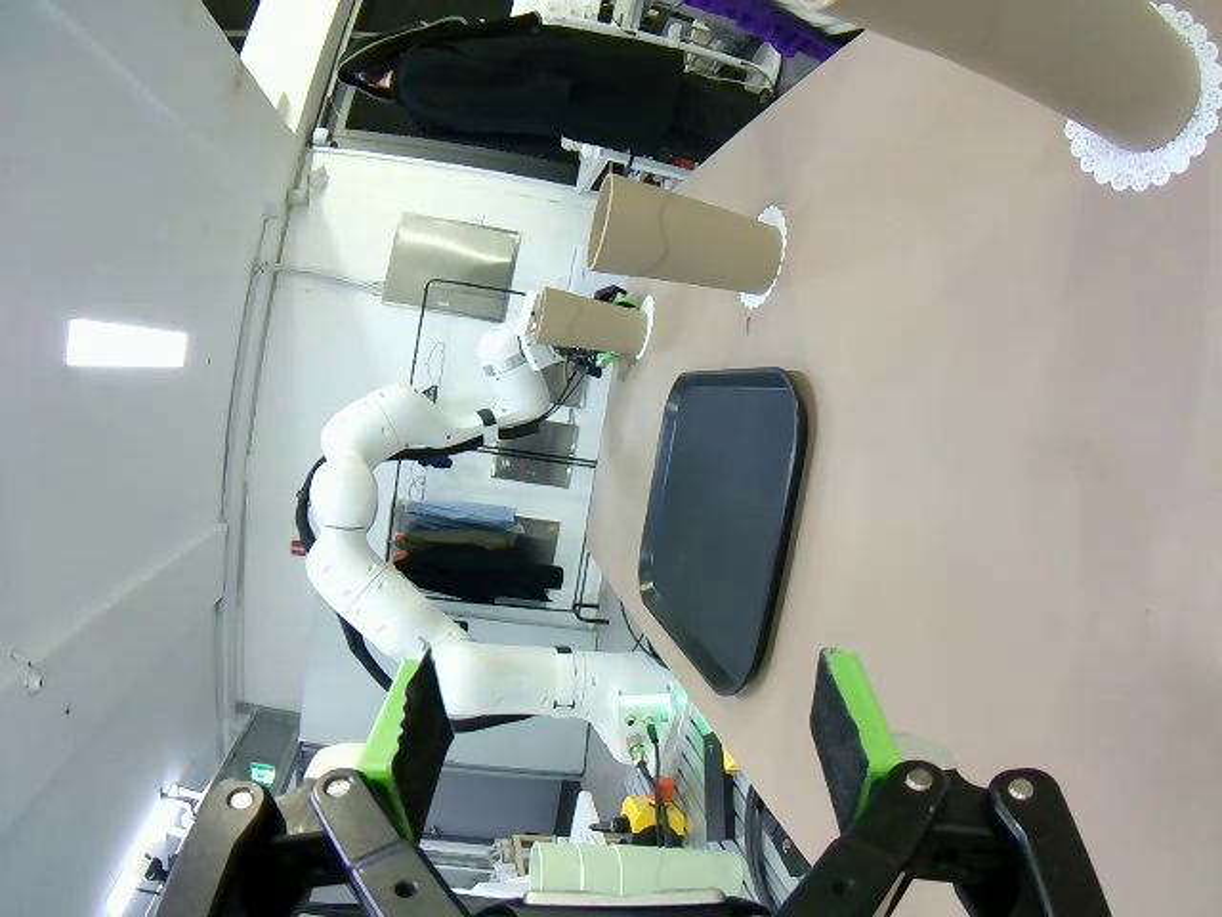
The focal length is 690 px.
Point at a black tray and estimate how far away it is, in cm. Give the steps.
Position in the image: (734, 526)
Endpoints: (697, 669), (748, 370)
Size in pixels = sqrt((748 - 697)**2 + (669 - 370)**2) = 303 px
Real size ~ 26.4 cm
Distance = focal length * real size / size in pixels = 690 * 26.4 / 303 = 60.1 cm
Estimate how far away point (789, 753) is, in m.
0.442
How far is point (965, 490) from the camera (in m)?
0.317
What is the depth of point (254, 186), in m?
3.374
